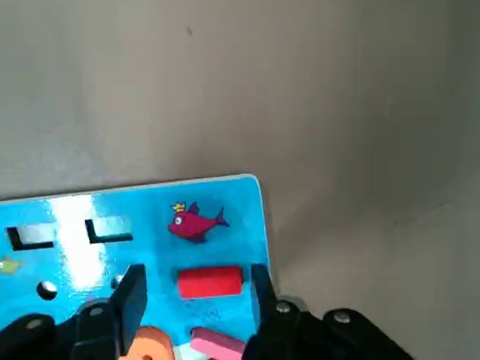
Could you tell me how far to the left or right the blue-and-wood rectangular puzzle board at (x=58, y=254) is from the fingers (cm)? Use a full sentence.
Laterally, the blue-and-wood rectangular puzzle board at (x=58, y=254) lies away from the gripper tips by 7.8 cm left.

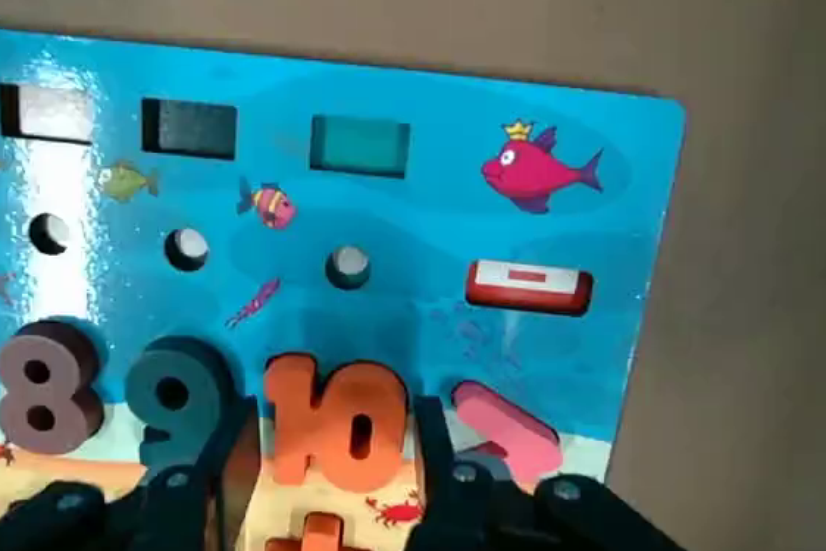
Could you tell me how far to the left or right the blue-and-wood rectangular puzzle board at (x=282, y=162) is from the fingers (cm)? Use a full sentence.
Laterally, the blue-and-wood rectangular puzzle board at (x=282, y=162) lies away from the gripper tips by 1.4 cm left.

